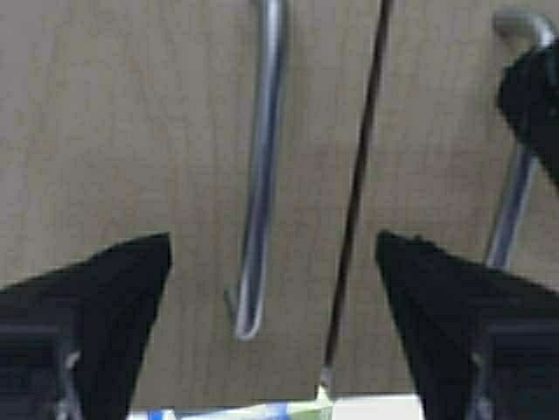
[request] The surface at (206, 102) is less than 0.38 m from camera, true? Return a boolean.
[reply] true
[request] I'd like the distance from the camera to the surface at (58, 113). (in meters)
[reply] 0.176
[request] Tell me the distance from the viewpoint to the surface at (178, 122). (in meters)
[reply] 0.181
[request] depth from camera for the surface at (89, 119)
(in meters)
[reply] 0.178
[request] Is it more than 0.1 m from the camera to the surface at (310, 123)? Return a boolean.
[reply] true
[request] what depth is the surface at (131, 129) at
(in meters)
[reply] 0.180
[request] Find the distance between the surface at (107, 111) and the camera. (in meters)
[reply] 0.177
